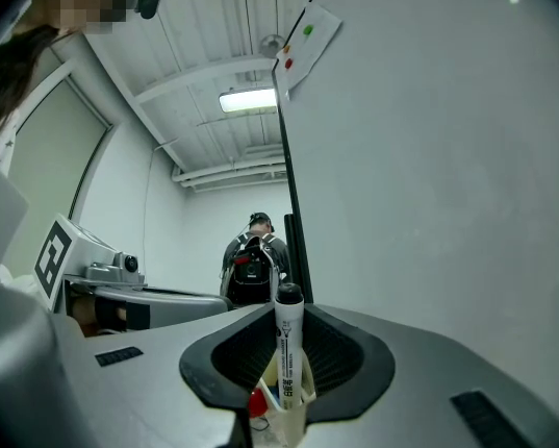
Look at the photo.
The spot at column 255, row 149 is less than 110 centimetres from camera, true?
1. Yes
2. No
2.
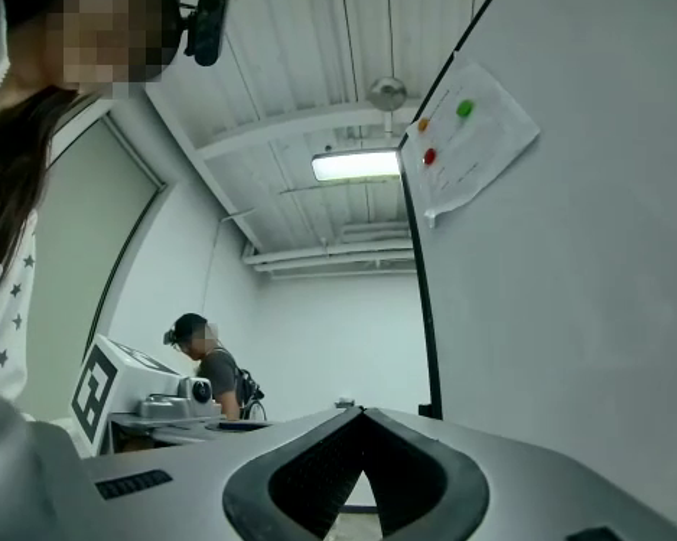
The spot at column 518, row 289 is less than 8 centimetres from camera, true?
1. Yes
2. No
2.
